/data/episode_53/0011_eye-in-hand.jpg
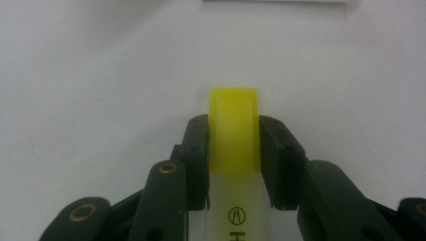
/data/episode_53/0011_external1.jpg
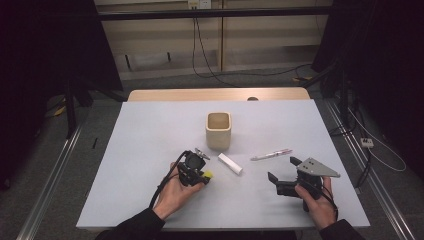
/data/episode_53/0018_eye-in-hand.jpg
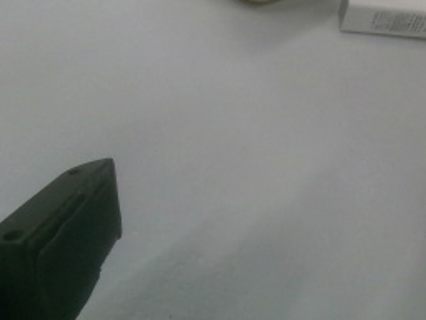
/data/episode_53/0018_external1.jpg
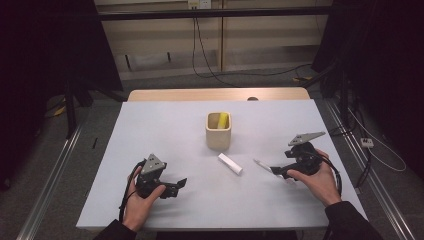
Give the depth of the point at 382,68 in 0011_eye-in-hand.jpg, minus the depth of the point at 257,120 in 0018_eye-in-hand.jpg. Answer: -44 millimetres
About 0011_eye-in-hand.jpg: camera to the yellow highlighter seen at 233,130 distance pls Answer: 85 millimetres
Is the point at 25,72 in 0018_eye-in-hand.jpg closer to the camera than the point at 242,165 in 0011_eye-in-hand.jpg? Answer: no
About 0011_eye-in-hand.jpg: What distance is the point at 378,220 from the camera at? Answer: 49 millimetres
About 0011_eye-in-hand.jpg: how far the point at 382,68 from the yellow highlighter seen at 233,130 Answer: 106 millimetres
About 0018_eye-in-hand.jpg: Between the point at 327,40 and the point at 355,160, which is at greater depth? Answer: the point at 327,40
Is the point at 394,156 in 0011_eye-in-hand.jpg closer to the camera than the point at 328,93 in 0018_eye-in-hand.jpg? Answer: yes
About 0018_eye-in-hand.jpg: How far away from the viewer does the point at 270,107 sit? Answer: 176 millimetres
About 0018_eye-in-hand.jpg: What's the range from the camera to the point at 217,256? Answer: 134 millimetres
